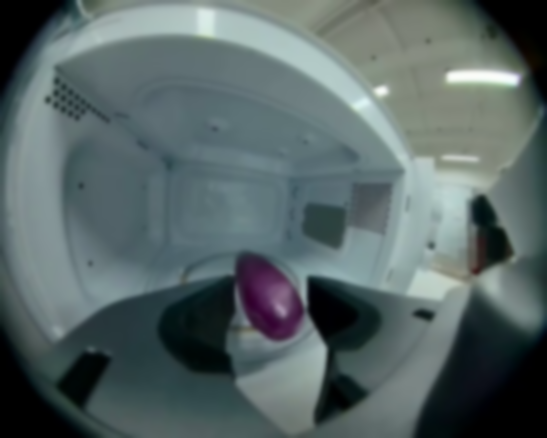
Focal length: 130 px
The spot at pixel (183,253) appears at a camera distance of 21.8 centimetres.
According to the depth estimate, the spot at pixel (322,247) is 23.3 centimetres from the camera.
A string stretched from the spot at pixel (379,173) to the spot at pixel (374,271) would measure 13.3 centimetres.
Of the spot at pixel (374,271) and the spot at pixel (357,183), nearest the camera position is the spot at pixel (374,271).
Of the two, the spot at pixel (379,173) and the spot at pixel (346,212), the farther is the spot at pixel (346,212).
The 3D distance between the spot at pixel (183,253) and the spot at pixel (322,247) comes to 27.0 centimetres.
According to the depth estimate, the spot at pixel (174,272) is 15.9 centimetres from the camera.
